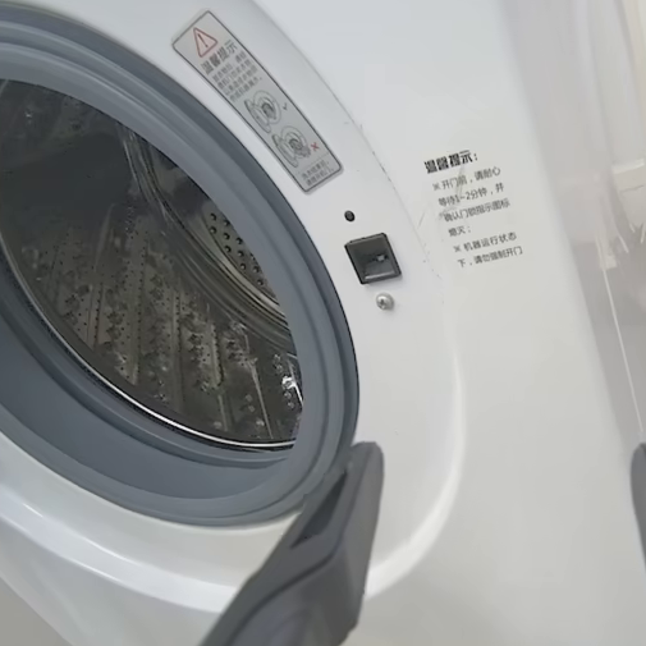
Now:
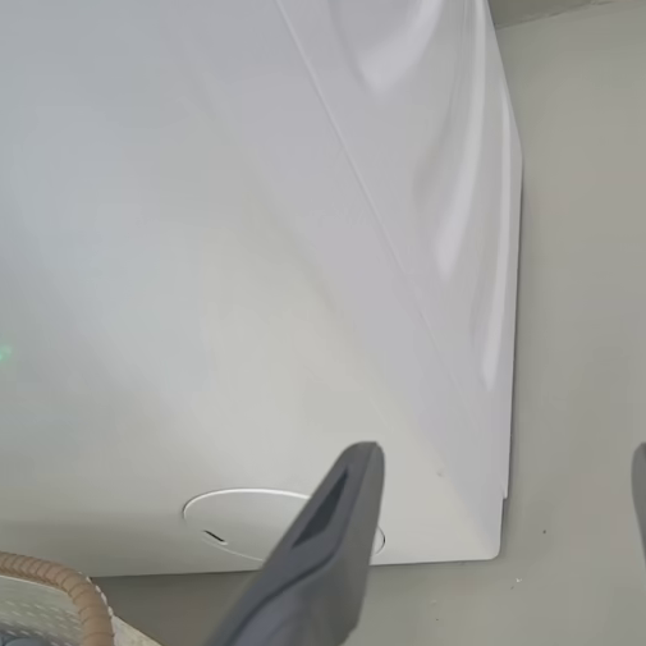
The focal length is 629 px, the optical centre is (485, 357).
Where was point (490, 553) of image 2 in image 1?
out of view
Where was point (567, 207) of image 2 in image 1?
out of view
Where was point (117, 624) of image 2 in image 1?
out of view
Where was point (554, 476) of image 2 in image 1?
out of view
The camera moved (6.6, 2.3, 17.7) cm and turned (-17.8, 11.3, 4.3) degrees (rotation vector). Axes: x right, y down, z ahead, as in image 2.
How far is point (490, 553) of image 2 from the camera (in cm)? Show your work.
In image 1: out of view, so can't triangulate
Depth by eye ≈ 32.0 cm
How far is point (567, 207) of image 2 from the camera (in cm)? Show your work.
In image 1: out of view, so can't triangulate
Depth by eye ≈ 51.5 cm
